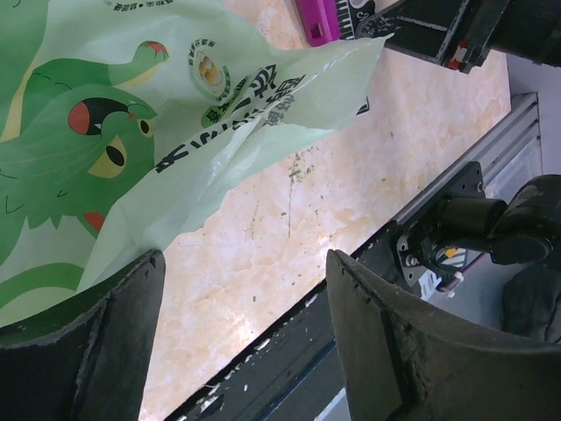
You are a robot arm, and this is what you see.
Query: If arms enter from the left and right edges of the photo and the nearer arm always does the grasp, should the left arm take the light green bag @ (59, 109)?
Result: yes
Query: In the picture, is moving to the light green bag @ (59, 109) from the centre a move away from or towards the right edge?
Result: away from
